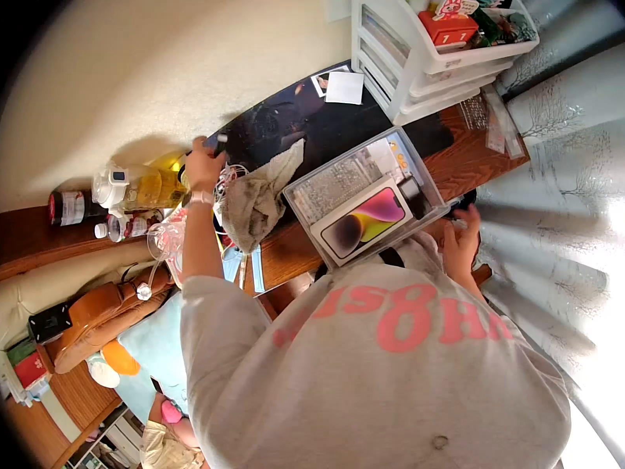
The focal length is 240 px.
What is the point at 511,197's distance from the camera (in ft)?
2.35

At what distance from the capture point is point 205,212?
15.57 inches

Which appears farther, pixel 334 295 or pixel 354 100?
pixel 354 100

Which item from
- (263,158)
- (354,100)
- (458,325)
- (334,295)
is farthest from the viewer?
(263,158)

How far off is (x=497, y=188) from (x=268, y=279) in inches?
39.21

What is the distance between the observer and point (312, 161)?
1.657 feet

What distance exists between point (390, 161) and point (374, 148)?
41 millimetres

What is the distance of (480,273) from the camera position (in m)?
1.14

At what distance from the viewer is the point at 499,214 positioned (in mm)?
885

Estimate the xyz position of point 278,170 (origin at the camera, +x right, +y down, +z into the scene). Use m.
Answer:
(-0.075, -0.136, 0.499)

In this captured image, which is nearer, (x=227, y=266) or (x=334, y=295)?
(x=334, y=295)

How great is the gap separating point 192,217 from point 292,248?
233 millimetres

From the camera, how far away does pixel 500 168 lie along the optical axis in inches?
17.03

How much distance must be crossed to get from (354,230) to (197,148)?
13.46 inches

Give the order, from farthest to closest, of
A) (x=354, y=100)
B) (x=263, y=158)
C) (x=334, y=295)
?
(x=263, y=158) > (x=354, y=100) > (x=334, y=295)

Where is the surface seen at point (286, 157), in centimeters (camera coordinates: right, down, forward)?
(-5.7, -16.5, 49.4)

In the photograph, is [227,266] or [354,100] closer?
[354,100]

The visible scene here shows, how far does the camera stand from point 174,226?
0.51 meters

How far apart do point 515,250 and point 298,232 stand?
999 millimetres

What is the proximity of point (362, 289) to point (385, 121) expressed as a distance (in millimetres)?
381

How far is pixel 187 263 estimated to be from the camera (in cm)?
35.5

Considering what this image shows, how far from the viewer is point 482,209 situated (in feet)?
3.39

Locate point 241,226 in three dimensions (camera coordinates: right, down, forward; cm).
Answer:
(-14.1, -1.8, 45.8)
